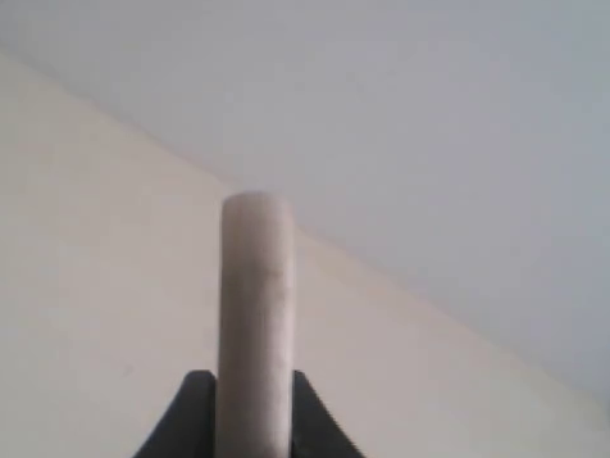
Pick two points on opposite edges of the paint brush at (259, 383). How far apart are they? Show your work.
True span ≈ 1.1 cm
Endpoints: (216, 382), (292, 384)
Apparent span = √((292 − 216)² + (384 − 382)²) = 76 px
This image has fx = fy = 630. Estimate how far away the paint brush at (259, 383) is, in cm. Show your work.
Depth = focal length × true span ÷ apparent span = 630 × 1.1 ÷ 76 = 9.1 cm
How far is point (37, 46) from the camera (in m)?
0.504
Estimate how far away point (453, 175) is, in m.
0.550
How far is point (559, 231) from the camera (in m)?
0.581
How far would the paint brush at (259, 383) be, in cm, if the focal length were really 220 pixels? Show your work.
Depth = focal length × true span ÷ apparent span = 220 × 1.1 ÷ 76 = 3.2 cm
